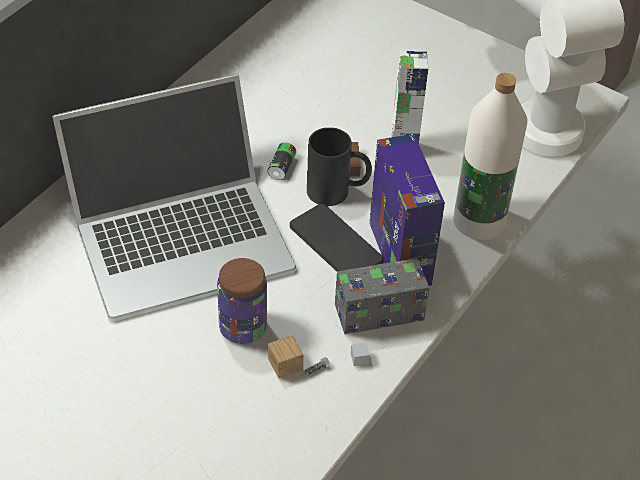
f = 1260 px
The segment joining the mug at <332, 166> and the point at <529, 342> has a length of 1.09m.
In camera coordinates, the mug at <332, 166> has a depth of 2.05m.
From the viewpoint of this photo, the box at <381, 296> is 1.89m away.
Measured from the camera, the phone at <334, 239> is 2.06m away.
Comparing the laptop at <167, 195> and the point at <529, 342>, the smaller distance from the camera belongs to the laptop at <167, 195>.
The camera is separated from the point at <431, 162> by 2.20m.
